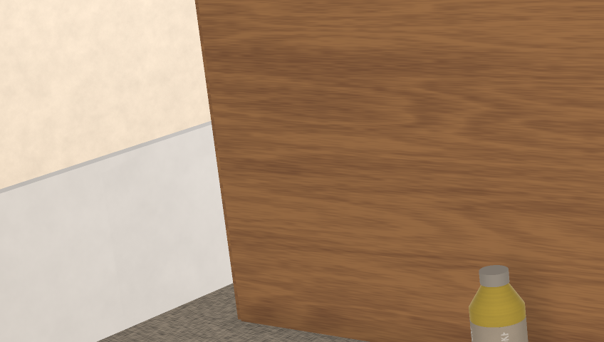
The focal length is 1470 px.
Question: How far is pixel (x=75, y=72) beyond pixel (x=442, y=253) as seen from the camera? Give it in m.
Answer: 3.06 m

Question: How far into the scene is the bottle at (x=497, y=308), counting from the camera? Give it in m.
Answer: 1.48 m

Question: Depth reading at pixel (x=226, y=195)? Give it in m.
Answer: 1.76 m

Question: i need the depth for pixel (x=315, y=254)
Give it in m.
Answer: 1.70 m

Question: How far is pixel (x=280, y=311) from where the picture was taken? Give it in m.
Answer: 1.76 m

Question: Depth to pixel (x=394, y=37), please. Give it in m.
Answer: 1.55 m

